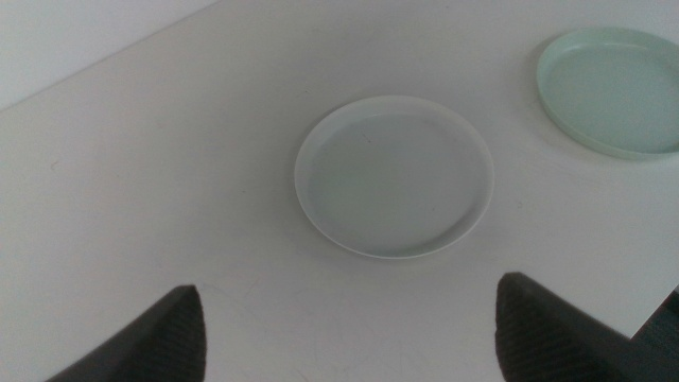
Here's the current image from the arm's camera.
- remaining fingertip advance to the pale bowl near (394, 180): 13 in.
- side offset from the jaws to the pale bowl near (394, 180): 2 in right.
